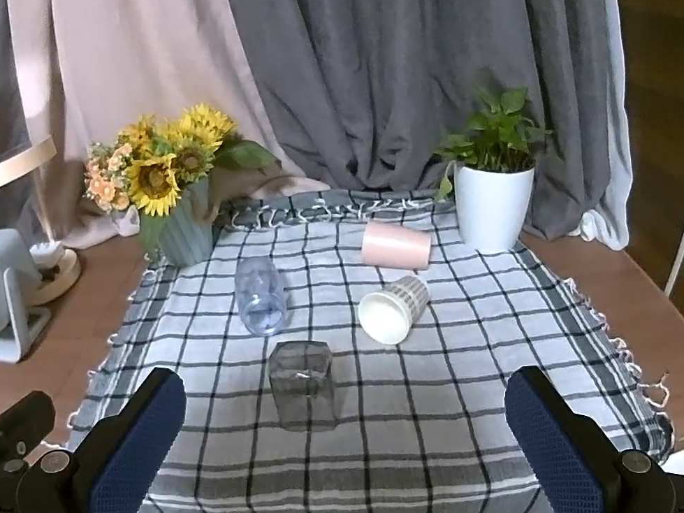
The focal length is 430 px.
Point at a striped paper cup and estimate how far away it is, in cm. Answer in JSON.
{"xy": [395, 307], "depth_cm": 52.1}
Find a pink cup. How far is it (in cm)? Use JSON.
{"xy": [398, 244], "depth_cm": 64.9}
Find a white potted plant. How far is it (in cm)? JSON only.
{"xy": [496, 199], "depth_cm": 63.5}
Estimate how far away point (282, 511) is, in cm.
31.5
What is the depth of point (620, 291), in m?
0.61
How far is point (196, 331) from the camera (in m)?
0.51
